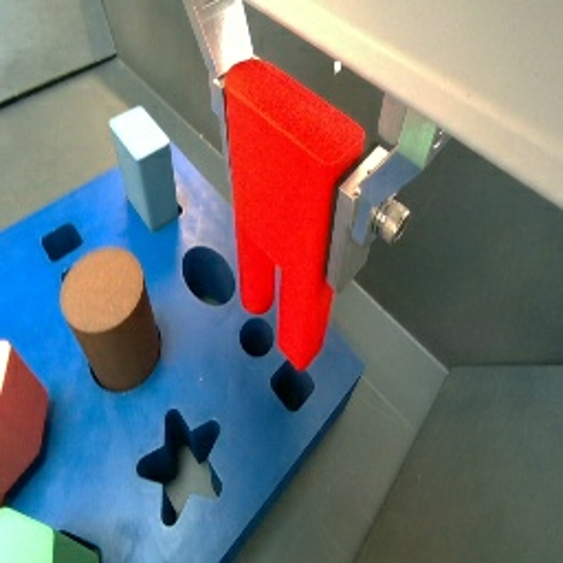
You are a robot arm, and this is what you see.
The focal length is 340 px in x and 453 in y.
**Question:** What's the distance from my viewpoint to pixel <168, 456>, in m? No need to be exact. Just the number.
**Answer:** 0.20

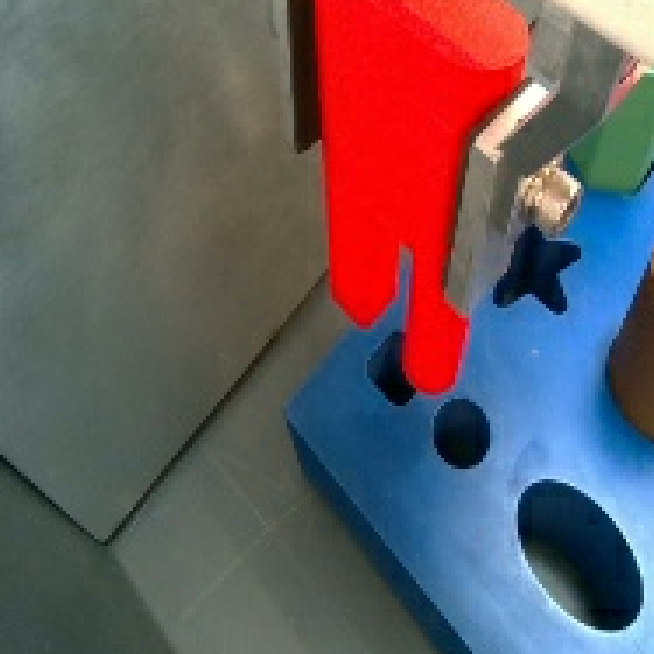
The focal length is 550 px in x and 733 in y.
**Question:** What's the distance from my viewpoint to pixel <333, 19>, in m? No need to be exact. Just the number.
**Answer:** 0.13

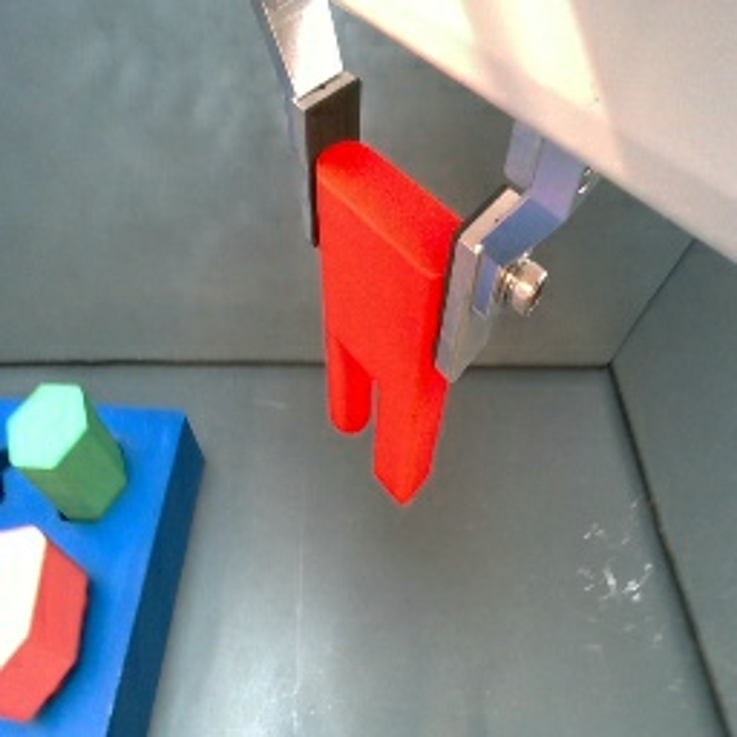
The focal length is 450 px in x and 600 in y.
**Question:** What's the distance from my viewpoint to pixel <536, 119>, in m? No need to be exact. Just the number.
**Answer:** 0.07

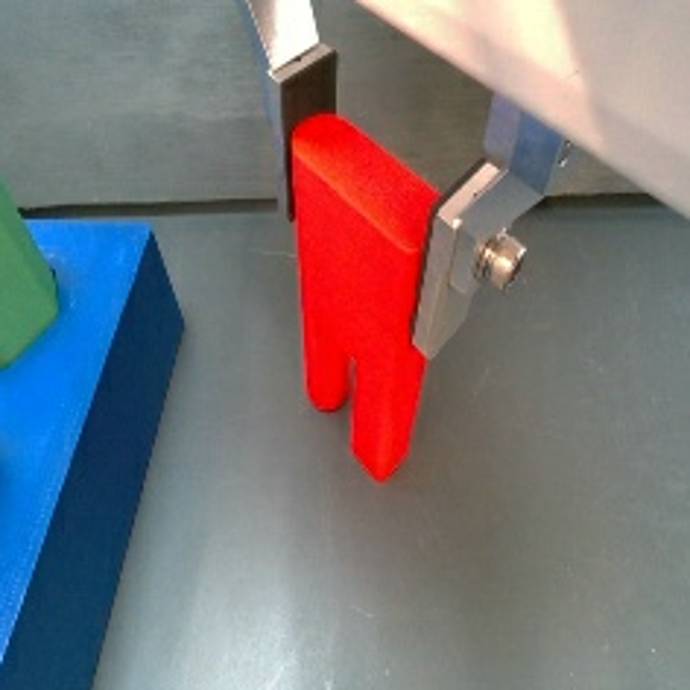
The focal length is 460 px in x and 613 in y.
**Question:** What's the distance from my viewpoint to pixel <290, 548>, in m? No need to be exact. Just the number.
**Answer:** 0.18

